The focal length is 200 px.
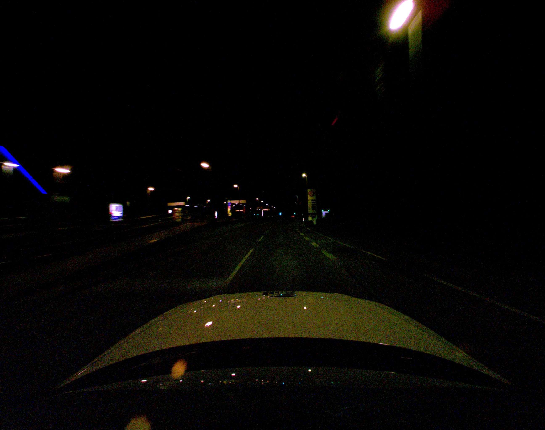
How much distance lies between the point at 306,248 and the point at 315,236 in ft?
17.1

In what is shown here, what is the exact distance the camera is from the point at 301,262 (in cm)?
632

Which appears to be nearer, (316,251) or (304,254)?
(304,254)

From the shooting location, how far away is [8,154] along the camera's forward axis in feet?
92.0

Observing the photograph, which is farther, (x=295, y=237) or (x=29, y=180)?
(x=29, y=180)

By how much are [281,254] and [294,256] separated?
25.1 inches

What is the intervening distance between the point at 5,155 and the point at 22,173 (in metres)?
2.82

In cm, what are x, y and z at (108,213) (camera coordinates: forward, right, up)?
(4249, -3502, 0)

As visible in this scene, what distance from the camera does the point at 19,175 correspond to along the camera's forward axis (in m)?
29.3

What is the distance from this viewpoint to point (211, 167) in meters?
14.7

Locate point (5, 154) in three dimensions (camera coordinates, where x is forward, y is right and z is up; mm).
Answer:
(27803, -36972, 8060)

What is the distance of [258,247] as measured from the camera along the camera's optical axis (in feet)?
31.6

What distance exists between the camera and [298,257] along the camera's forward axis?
697cm

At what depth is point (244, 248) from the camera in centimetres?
937

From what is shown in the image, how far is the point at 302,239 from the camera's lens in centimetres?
1256

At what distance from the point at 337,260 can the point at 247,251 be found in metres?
3.72

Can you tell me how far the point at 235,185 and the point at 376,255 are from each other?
66.5 feet

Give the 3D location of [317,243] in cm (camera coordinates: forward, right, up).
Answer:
(1046, 212, -150)

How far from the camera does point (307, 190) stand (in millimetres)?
38566

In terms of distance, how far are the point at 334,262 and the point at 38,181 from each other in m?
54.8

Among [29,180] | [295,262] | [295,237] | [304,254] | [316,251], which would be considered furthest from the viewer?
[29,180]

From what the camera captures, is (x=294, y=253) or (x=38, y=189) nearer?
(x=294, y=253)

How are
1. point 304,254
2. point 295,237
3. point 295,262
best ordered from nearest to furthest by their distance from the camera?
point 295,262
point 304,254
point 295,237
